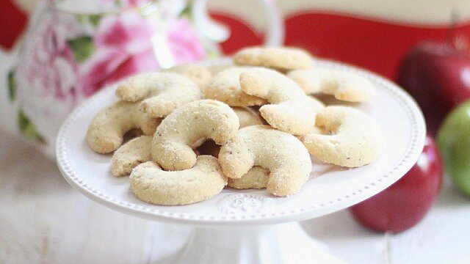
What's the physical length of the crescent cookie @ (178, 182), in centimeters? 5.6
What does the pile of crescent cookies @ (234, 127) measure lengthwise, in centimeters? 17.2
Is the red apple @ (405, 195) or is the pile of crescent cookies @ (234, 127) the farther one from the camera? red apple
